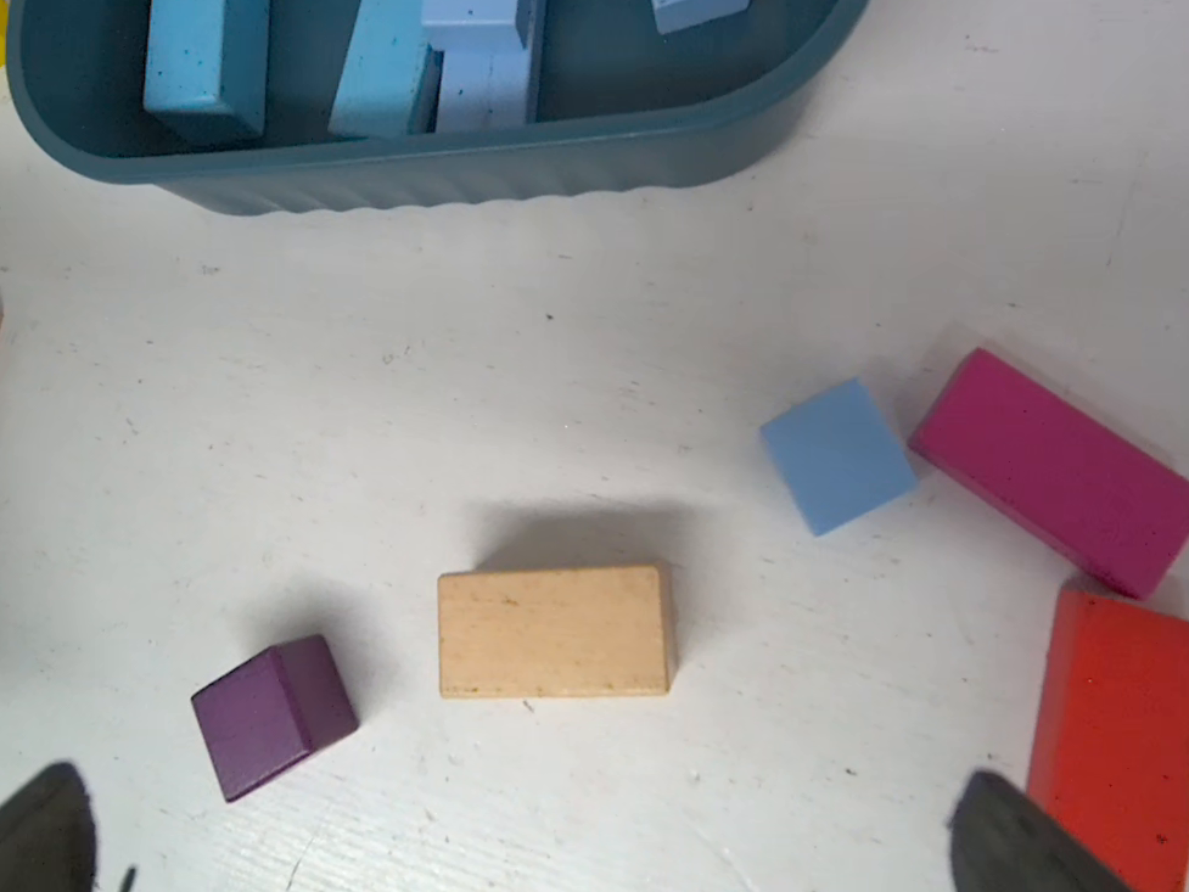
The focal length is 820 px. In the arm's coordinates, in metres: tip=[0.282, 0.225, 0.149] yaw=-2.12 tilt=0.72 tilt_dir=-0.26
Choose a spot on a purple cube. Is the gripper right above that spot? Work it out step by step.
Purple cube: at (275, 714)
Going straight down, the gripper lands at: (635, 680)
Offset right in the picture ≈ -0.098 m
Offset up in the picture ≈ -0.013 m
Picture right, in the arm's axes = (cos(yaw), sin(yaw)) = (cos(-2.12), sin(-2.12)) = (-0.522, -0.853)
Picture up, in the arm's axes = (-sin(yaw), cos(yaw)) = (0.853, -0.522)
Move = offset right × picture right + offset up × picture up = -0.098 × (-0.522, -0.853) + (-0.013) × (0.853, -0.522) = (0.040, 0.090) m
Target = tip + move = (0.282, 0.225) + (0.040, 0.090) = (0.322, 0.315) m
Length of the move = √(0.040² + 0.090²) = 0.098 m
Lined up (within 0.02 m)? 0.098 ≥ 0.02, so no
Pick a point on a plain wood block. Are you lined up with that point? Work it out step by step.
Plain wood block: at (551, 632)
Going straight down, the gripper lands at: (635, 680)
Offset right in the picture ≈ -0.022 m
Offset up in the picture ≈ 0.010 m
Picture right, in the arm's axes = (cos(yaw), sin(yaw)) = (cos(-2.12), sin(-2.12)) = (-0.522, -0.853)
Picture up, in the arm's axes = (-sin(yaw), cos(yaw)) = (0.853, -0.522)
Move = offset right × picture right + offset up × picture up = -0.022 × (-0.522, -0.853) + 0.010 × (0.853, -0.522) = (0.020, 0.014) m
Target = tip + move = (0.282, 0.225) + (0.020, 0.014) = (0.302, 0.239) m
Length of the move = √(0.020² + 0.014²) = 0.024 m
Lined up (within 0.02 m)? 0.024 ≥ 0.02, so no
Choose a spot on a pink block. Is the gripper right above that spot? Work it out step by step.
Pink block: at (1058, 467)
Going straight down, the gripper lands at: (635, 680)
Offset right in the picture ≈ 0.103 m
Offset up in the picture ≈ 0.049 m
Picture right, in the arm's axes = (cos(yaw), sin(yaw)) = (cos(-2.12), sin(-2.12)) = (-0.522, -0.853)
Picture up, in the arm's axes = (-sin(yaw), cos(yaw)) = (0.853, -0.522)
Move = offset right × picture right + offset up × picture up = 0.103 × (-0.522, -0.853) + 0.049 × (0.853, -0.522) = (-0.012, -0.113) m
Target = tip + move = (0.282, 0.225) + (-0.012, -0.113) = (0.270, 0.112) m
Length of the move = √((-0.012)² + (-0.113)²) = 0.114 m
Lined up (within 0.02 m)? 0.114 ≥ 0.02, so no
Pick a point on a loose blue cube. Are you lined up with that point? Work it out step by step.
Loose blue cube: at (835, 458)
Going straight down, the gripper lands at: (635, 680)
Offset right in the picture ≈ 0.051 m
Offset up in the picture ≈ 0.052 m
Picture right, in the arm's axes = (cos(yaw), sin(yaw)) = (cos(-2.12), sin(-2.12)) = (-0.522, -0.853)
Picture up, in the arm's axes = (-sin(yaw), cos(yaw)) = (0.853, -0.522)
Move = offset right × picture right + offset up × picture up = 0.051 × (-0.522, -0.853) + 0.052 × (0.853, -0.522) = (0.018, -0.071) m
Target = tip + move = (0.282, 0.225) + (0.018, -0.071) = (0.300, 0.154) m
Length of the move = √(0.018² + (-0.071)²) = 0.073 m
Lined up (within 0.02 m)? 0.073 ≥ 0.02, so no
